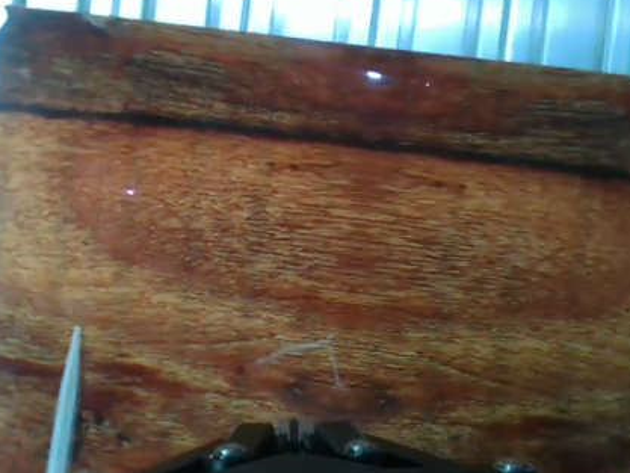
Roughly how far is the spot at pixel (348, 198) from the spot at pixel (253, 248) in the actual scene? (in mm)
Approx. 67mm.
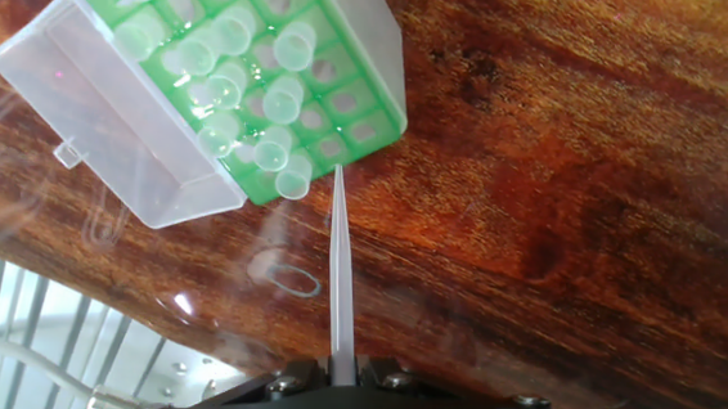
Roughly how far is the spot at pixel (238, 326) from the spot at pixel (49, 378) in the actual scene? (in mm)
Approx. 189mm.
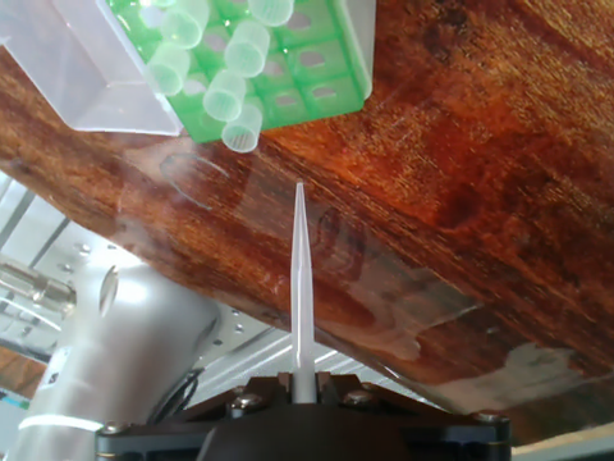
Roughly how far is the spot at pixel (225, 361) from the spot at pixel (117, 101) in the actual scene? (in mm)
Approx. 454mm.
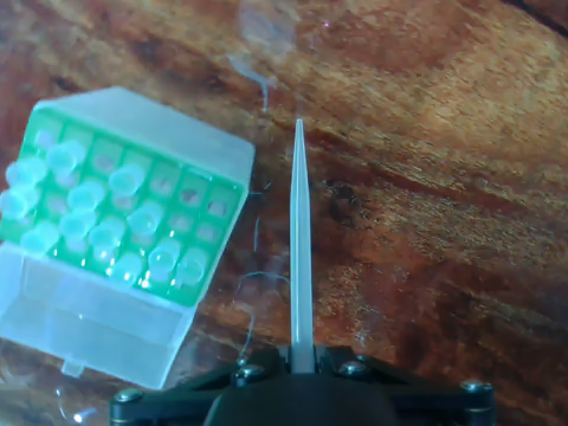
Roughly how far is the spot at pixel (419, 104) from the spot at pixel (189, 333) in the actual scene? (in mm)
Approx. 287mm.
